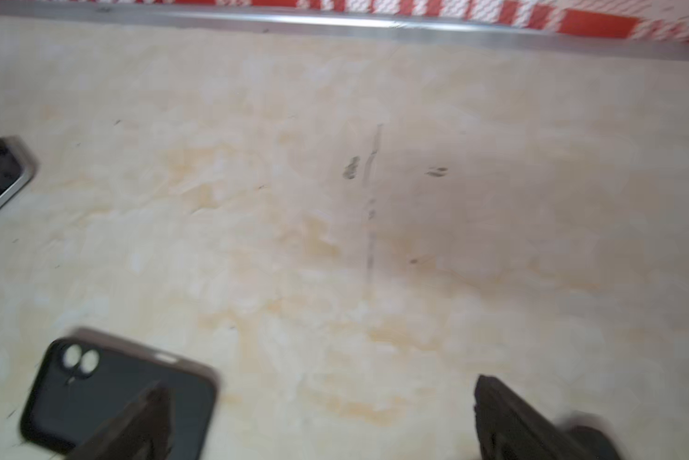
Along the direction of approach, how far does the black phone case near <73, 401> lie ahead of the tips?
10.6 cm
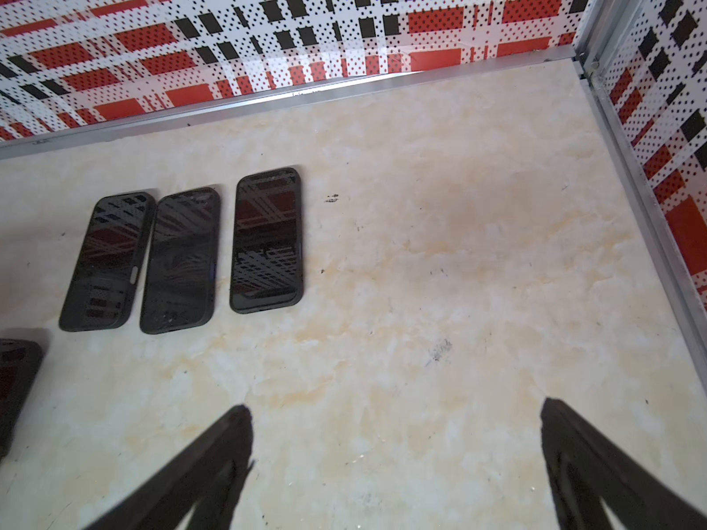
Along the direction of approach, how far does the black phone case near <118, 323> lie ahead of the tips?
18.6 cm
